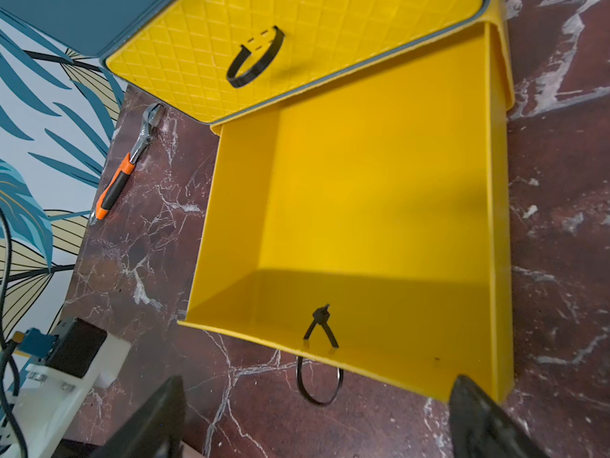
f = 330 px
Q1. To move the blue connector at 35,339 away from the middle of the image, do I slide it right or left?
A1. Left

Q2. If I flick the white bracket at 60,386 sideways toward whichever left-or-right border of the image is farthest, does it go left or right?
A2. Right

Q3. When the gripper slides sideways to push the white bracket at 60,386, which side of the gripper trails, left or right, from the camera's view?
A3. Right

